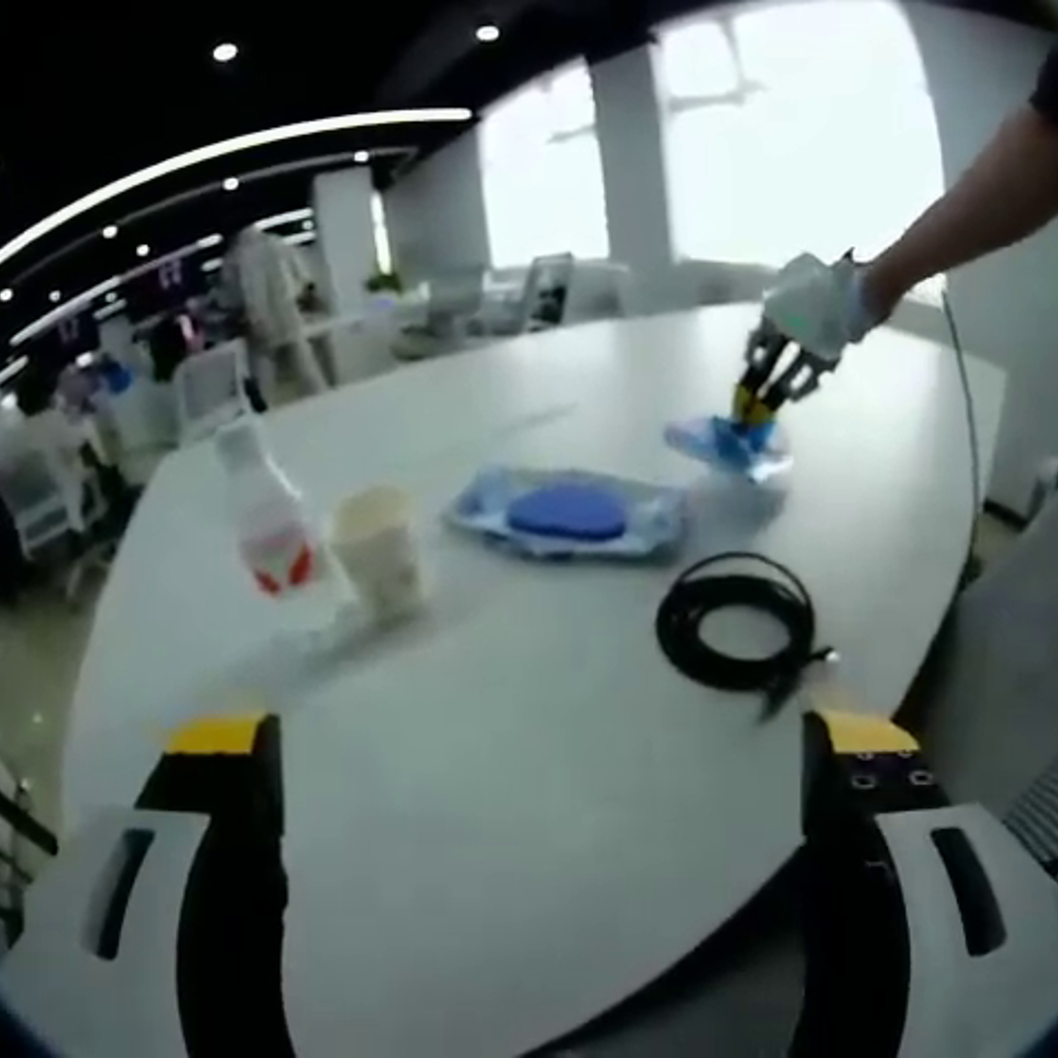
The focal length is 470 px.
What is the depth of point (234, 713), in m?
0.263
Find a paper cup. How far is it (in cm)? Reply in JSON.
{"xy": [373, 523], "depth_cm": 31.6}
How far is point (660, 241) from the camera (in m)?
2.618
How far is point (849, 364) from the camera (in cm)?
86.6
